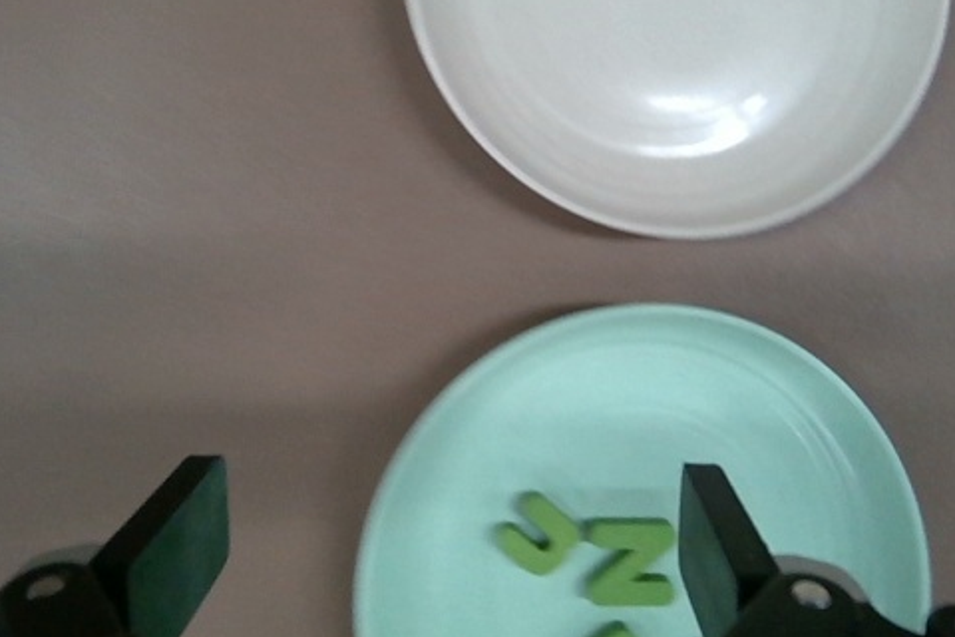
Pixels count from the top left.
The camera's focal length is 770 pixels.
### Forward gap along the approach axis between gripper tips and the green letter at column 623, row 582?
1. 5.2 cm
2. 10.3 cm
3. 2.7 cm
2

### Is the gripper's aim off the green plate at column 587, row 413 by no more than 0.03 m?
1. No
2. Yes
1

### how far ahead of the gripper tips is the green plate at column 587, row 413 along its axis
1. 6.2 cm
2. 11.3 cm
2

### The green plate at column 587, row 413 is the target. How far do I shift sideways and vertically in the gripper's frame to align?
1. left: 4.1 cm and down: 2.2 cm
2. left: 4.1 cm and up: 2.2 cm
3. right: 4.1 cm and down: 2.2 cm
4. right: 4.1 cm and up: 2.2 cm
3

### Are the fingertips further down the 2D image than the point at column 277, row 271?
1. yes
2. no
1

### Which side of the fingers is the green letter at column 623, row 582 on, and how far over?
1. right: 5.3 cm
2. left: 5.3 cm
1

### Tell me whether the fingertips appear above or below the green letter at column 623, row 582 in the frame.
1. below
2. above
2

